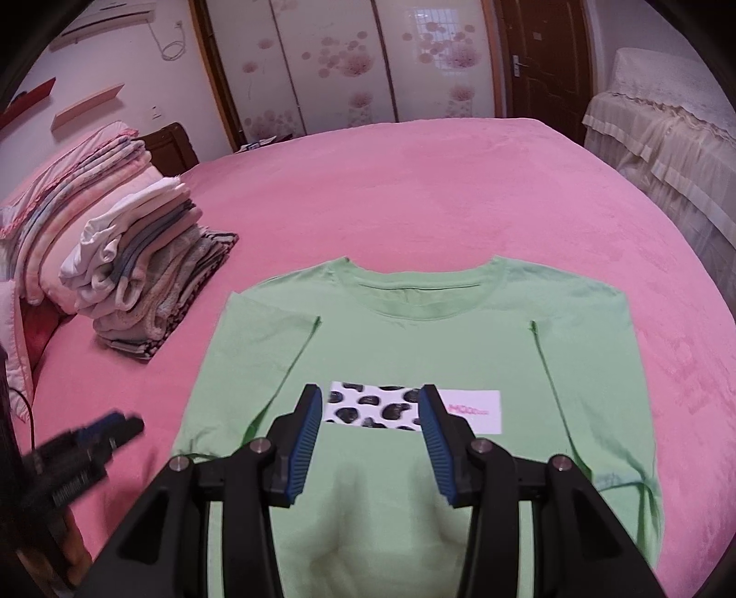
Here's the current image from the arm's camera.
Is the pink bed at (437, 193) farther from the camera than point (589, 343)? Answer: yes
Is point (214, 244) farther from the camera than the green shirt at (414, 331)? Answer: yes
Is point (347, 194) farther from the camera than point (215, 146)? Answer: no
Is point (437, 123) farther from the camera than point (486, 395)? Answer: yes
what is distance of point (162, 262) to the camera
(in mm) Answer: 321
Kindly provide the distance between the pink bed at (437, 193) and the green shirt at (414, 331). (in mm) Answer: 296
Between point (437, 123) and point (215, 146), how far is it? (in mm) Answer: 1752
